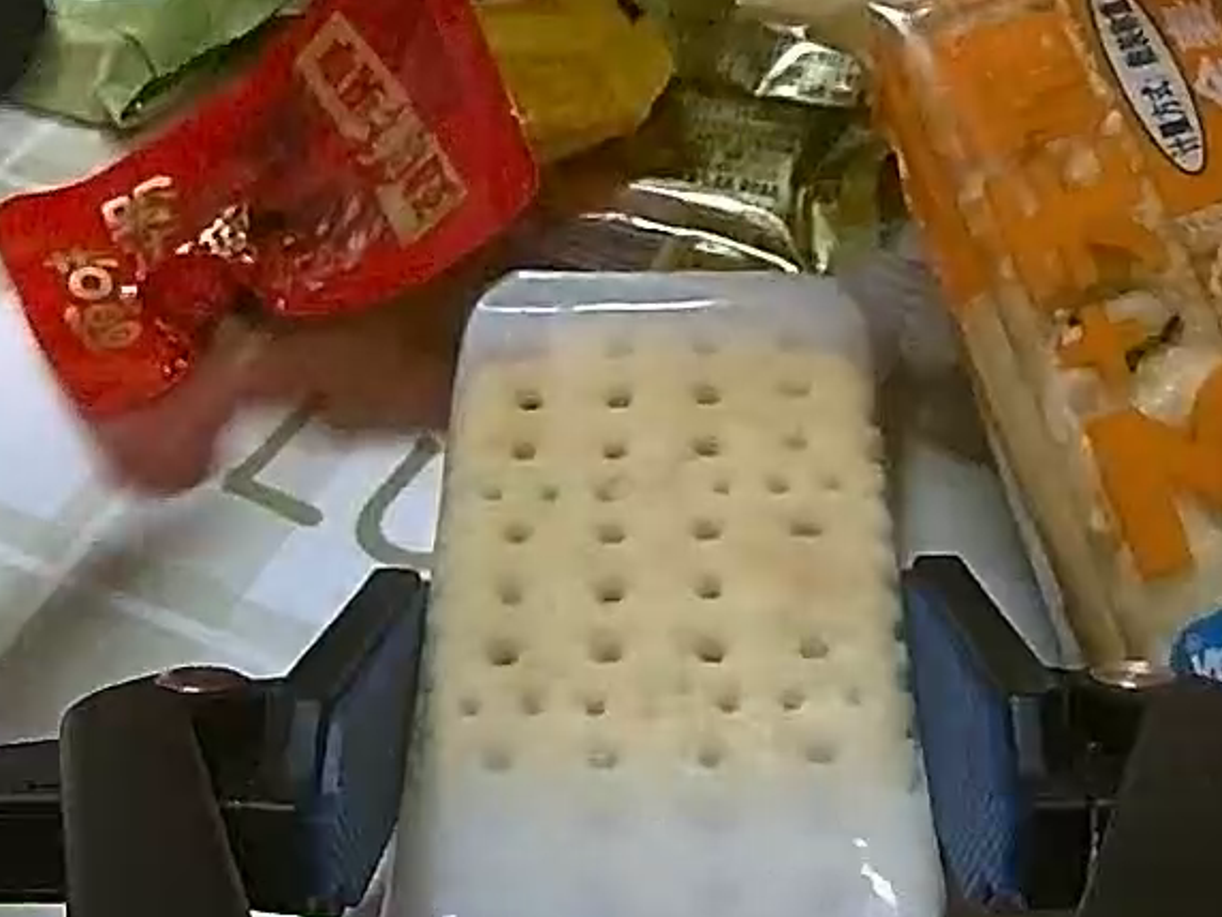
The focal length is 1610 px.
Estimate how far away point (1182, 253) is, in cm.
15.2
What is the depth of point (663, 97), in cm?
23.9
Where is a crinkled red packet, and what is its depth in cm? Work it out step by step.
Location: (368, 157)
Opposite edges: (52, 366), (486, 43)
Apparent span = sqrt((486 - 52)^2 + (366 - 43)^2) = 541 px
Real span: about 7.3 cm
Depth = focal length * real span / apparent span = 1610 * 7.3 / 541 = 21.7 cm
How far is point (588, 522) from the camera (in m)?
0.147
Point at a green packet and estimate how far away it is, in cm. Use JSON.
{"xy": [142, 11], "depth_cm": 25.6}
